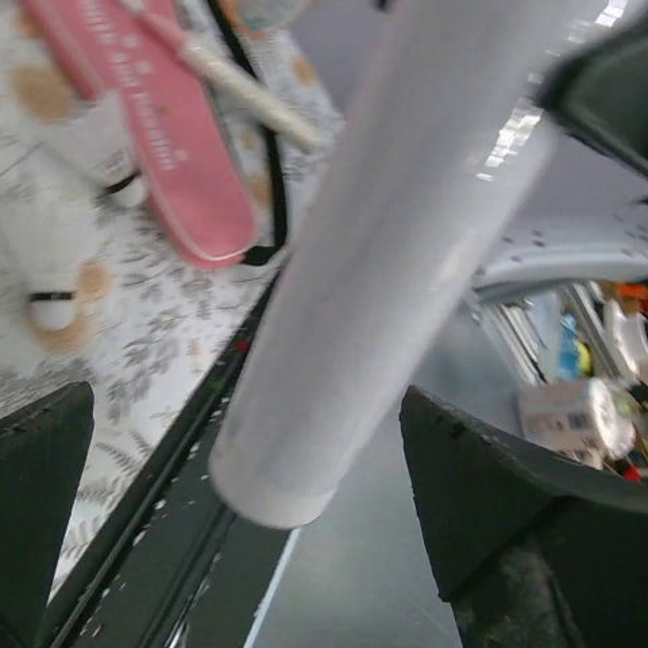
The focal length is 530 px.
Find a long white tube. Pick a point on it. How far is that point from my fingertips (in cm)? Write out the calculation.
Where the fingertips would meet: pixel (242, 397), depth: about 14.9 cm
Long white tube: pixel (446, 145), depth: about 14.7 cm
Forward = object depth - fingertip depth = 14.7 - 14.9 = -0.2 cm
Right of the fingertips: about 5.7 cm
Down from the fingertips: about -7.1 cm
Total distance = sqrt(forward^2 + right^2 + down^2) = sqrt((-0.2)^2 + 5.7^2 + (-7.1)^2) = 9.1 cm
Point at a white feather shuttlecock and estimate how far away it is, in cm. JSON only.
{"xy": [47, 242], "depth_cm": 35.7}
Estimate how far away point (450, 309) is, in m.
0.185
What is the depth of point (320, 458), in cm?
22.2
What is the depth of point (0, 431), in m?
0.104
